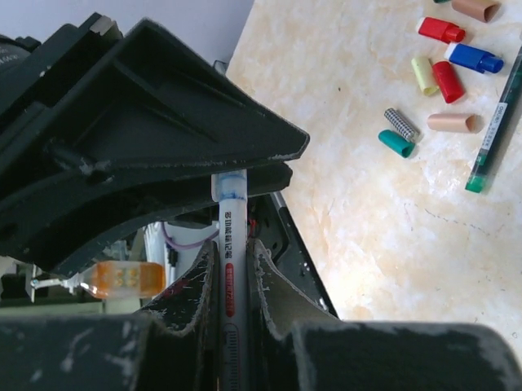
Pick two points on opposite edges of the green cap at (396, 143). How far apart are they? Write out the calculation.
True span ≈ 3.0 cm
Opposite edges: (380, 133), (411, 152)
Span in the image = √((411 − 380)² + (152 − 133)²) = 36 px
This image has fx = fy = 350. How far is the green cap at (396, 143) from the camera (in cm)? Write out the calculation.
Depth = focal length × true span / span in the image = 350 × 3.0 / 36 = 29.2 cm
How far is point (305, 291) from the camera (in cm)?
38.8
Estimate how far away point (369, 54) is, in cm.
33.1
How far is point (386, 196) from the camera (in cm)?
30.4
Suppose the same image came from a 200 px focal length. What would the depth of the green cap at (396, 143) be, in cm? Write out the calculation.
Depth = focal length × true span / span in the image = 200 × 3.0 / 36 = 16.7 cm
